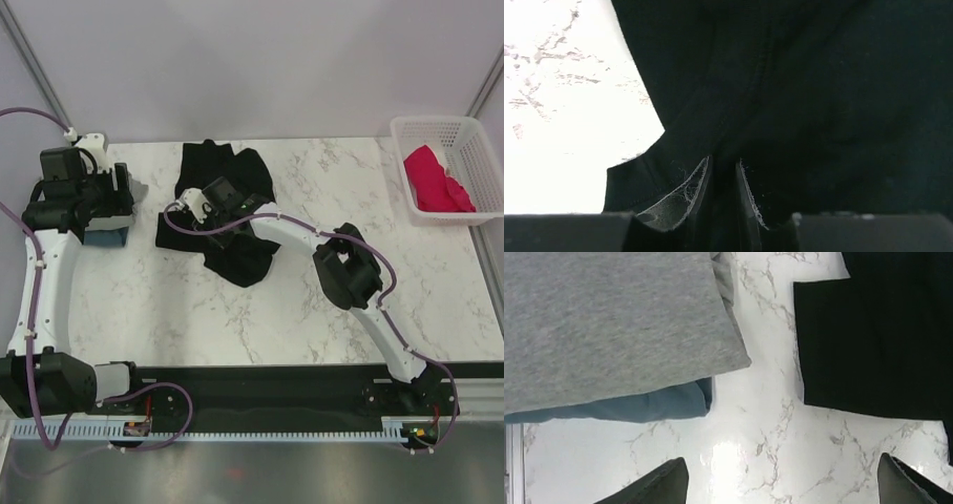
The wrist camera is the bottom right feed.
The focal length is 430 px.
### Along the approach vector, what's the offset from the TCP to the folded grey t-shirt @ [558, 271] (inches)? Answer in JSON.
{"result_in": 6.9}

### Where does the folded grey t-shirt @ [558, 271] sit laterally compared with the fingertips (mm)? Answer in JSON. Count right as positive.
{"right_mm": -149}

